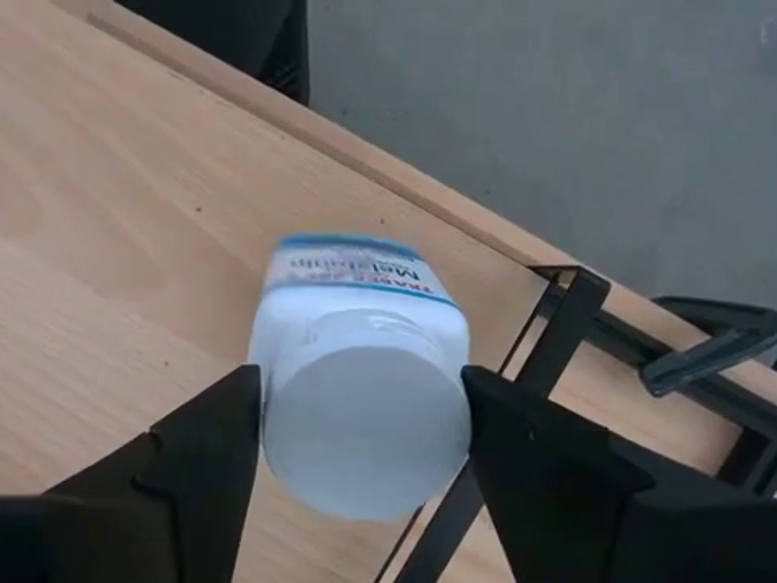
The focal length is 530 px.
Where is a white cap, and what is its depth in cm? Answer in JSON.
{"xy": [365, 410], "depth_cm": 9.3}
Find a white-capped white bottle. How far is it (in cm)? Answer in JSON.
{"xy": [358, 348], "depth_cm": 9.1}
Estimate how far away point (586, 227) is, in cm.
110.9
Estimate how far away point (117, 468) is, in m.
0.06
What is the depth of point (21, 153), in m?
0.18
